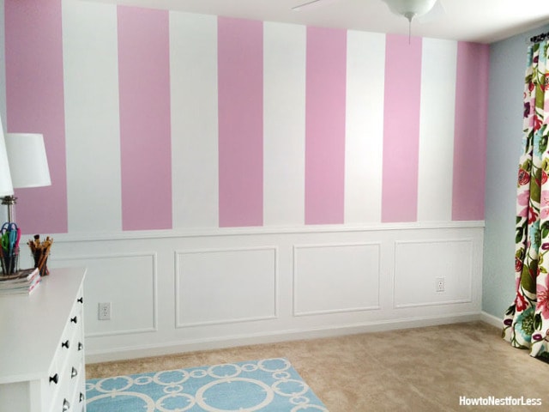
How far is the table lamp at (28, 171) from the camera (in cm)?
201.2
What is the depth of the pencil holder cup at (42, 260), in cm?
218.6
